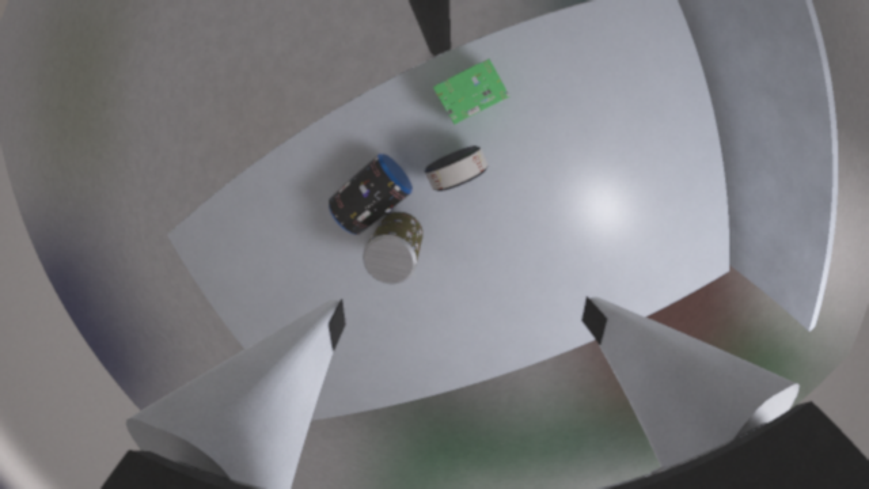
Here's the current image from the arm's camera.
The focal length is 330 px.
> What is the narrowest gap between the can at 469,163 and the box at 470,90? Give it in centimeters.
Approximately 3.9 cm.
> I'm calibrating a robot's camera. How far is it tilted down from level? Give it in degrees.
Approximately 67 deg.
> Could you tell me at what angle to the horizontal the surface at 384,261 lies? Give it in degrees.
Approximately 0 deg.
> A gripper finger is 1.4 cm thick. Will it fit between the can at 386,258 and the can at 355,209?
No.
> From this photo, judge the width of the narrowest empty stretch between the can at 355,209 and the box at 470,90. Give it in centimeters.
Approximately 10.4 cm.
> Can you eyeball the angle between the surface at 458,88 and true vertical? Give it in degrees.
Approximately 90 deg.
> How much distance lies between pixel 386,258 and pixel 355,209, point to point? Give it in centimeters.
Approximately 8.3 cm.
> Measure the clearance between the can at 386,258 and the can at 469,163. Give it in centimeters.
Approximately 6.3 cm.
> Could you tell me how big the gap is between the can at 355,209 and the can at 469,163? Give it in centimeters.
Approximately 2.8 cm.
